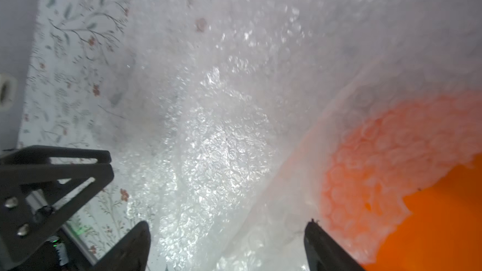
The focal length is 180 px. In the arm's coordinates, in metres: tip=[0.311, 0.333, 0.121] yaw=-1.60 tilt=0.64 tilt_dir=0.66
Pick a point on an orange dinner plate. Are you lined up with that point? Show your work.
Orange dinner plate: pixel (437, 238)
Where the gripper would land, going straight down: (271, 184)
Gap right in the image ≈ 0.124 m
Gap up in the image ≈ -0.024 m
Image right, in the arm's axes = (cos(yaw), sin(yaw)) = (cos(-1.60), sin(-1.60)) = (-0.029, -1.000)
Image up, in the arm's axes = (-sin(yaw), cos(yaw)) = (1.000, -0.029)
Move = gap right · image right + gap up · image up = 0.124 · (-0.029, -1.000) + (-0.024) · (1.000, -0.029) = (-0.028, -0.123) m
Target = tip + move = (0.311, 0.333) + (-0.028, -0.123) = (0.283, 0.210) m
Length of the move = √((-0.028)² + (-0.123)²) = 0.126 m
Lined up (within 0.02 m)? 0.126 ≥ 0.02, so no
